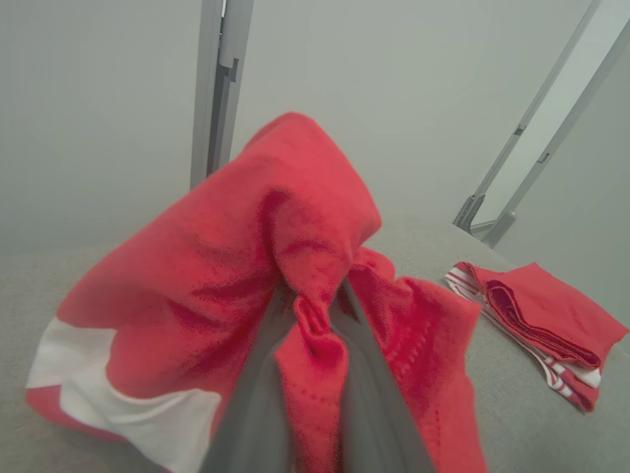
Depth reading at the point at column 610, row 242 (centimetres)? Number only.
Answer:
82
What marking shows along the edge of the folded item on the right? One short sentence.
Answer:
It has red and white stripes along its edge.
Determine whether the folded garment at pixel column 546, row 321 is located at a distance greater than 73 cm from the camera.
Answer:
no
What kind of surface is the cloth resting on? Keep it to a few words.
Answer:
A plain grey surface
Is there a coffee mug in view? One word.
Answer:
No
